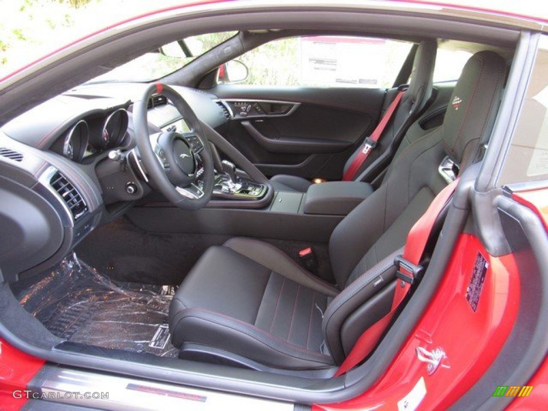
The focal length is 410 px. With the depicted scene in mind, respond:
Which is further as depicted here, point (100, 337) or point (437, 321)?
point (100, 337)

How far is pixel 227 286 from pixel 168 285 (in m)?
0.67

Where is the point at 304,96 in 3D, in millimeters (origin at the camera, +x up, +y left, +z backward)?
(813, -226, -3094)

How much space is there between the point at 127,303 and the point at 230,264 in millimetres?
630

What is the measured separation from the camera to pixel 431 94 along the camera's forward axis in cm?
223

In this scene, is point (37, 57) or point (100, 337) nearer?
point (37, 57)

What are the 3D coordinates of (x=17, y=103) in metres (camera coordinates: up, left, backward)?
(0.23, 0.58, -0.93)

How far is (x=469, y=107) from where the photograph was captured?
3.60ft

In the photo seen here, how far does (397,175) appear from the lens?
4.96ft

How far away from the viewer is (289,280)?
1605 millimetres

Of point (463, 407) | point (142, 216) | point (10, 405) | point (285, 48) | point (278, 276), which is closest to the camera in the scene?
point (463, 407)

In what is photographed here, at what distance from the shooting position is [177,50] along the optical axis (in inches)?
114

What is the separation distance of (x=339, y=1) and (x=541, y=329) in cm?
66

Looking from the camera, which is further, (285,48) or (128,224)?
(285,48)

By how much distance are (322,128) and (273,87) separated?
0.49 metres

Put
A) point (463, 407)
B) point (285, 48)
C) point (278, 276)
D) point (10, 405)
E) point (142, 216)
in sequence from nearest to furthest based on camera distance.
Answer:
point (463, 407) → point (10, 405) → point (278, 276) → point (142, 216) → point (285, 48)

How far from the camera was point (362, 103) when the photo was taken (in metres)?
3.04

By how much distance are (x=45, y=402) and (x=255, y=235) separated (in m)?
1.03

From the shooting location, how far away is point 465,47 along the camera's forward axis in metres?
1.58

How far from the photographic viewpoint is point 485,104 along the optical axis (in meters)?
1.06

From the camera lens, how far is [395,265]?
3.26ft

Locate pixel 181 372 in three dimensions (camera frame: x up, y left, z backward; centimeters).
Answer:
(-44, 24, -108)

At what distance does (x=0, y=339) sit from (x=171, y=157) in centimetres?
76
